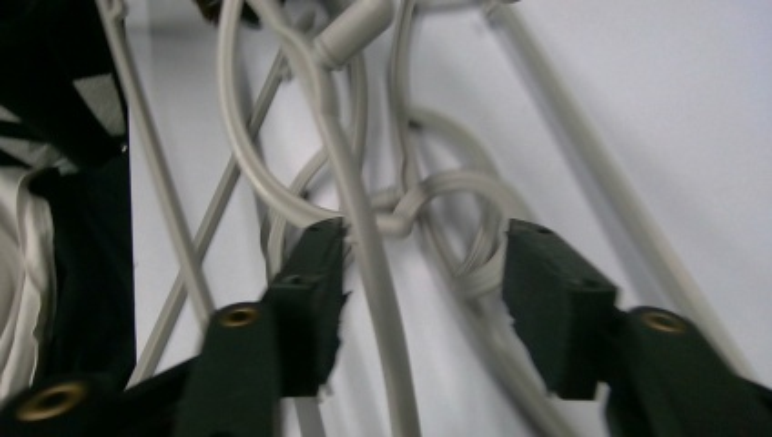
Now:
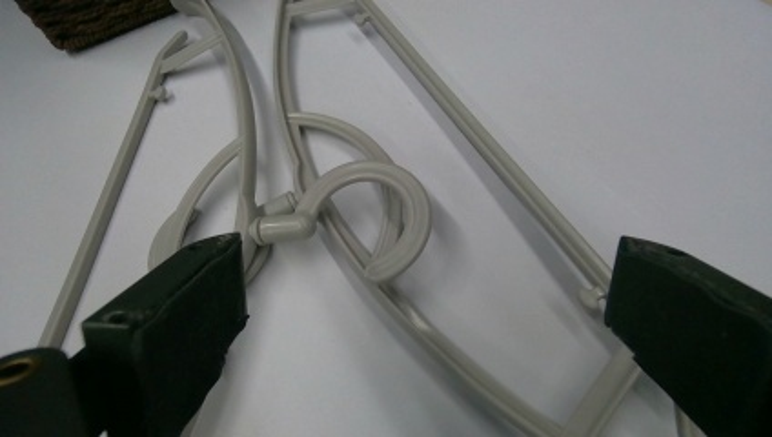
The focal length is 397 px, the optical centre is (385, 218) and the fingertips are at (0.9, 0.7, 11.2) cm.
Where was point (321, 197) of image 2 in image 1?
[421, 201]
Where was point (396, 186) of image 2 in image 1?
[496, 202]
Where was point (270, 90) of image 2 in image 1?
[385, 77]
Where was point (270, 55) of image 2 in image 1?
[390, 41]
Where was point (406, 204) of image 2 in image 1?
[504, 221]
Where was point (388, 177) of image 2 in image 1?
[490, 191]
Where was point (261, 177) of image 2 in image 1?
[367, 166]
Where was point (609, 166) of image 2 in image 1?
[745, 207]
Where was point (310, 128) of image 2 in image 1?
[419, 124]
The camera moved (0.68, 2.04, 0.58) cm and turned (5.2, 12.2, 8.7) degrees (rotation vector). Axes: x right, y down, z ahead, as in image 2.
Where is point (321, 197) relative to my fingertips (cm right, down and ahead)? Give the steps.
Same point in image 1: (421, 201)
Lens distortion: small
Corrected for the turn = (421, 201) rotated by (-5.2, -12.2, -8.7) degrees = (336, 238)
Parallax in y = 238 − 197 = 41 px
Pixels from centre = 238 − 218 = 20 px
Depth = (focal length × move down − pixels from centre × move ahead) / parallax = (397 × 2.04 − 20 × 0.58) / 41 = (809.88 − 11.6) / 41 = 798.28 / 41 = 19.5 cm
Right of the camera = (x − centre x) × depth / focal length = (321 − 385) × 19.5 / 397 = -3.1 cm
Down from the camera = (y − centre y) × depth / focal length = (197 − 218) × 19.5 / 397 = -1.0 cm
Offset = (right, down, depth) − fingertips = (-3.1, -1.0, 19.5) − (0.9, 0.7, 11.2) = (-4.0, -1.7, 8.3) cm
Between the fingers? no
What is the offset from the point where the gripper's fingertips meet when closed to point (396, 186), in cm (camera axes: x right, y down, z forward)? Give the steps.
Same point in image 1: (496, 202)
Lens distortion: small
Corrected for the turn = (496, 202) rotated by (-5.2, -12.2, -8.7) degrees = (408, 228)
Parallax in y = 228 − 186 = 42 px
Pixels from centre = 228 − 218 = 10 px
Depth = (focal length × move down − pixels from centre × move ahead) / parallax = (397 × 2.04 − 10 × 0.58) / 42 = (809.88 − 5.8) / 42 = 804.08 / 42 = 19.1 cm
Right of the camera = (x − centre x) × depth / focal length = (396 − 385) × 19.1 / 397 = 0.5 cm
Down from the camera = (y − centre y) × depth / focal length = (186 − 218) × 19.1 / 397 = -1.5 cm
Offset = (right, down, depth) − fingertips = (0.5, -1.5, 19.1) − (0.9, 0.7, 11.2) = (-0.4, -2.2, 7.9) cm
Between the fingers? no
